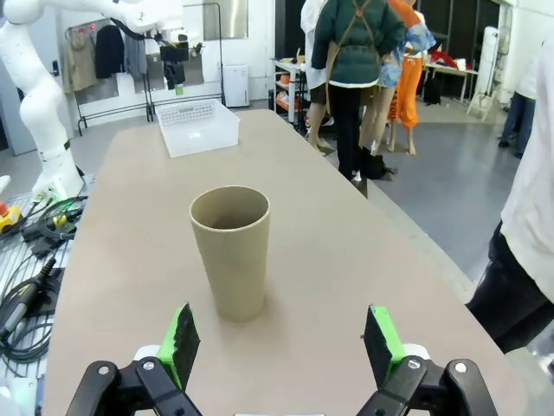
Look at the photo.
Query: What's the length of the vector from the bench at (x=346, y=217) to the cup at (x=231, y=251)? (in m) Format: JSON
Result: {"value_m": 0.32}
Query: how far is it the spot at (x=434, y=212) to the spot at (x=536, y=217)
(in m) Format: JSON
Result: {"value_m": 1.65}
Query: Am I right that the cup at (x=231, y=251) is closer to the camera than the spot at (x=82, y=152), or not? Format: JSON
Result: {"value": true}
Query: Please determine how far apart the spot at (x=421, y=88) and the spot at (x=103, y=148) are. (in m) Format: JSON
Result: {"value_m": 4.64}
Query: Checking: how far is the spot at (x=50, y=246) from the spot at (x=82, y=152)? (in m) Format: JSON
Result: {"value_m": 2.75}
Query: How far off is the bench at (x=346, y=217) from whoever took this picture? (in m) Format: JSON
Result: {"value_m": 0.58}
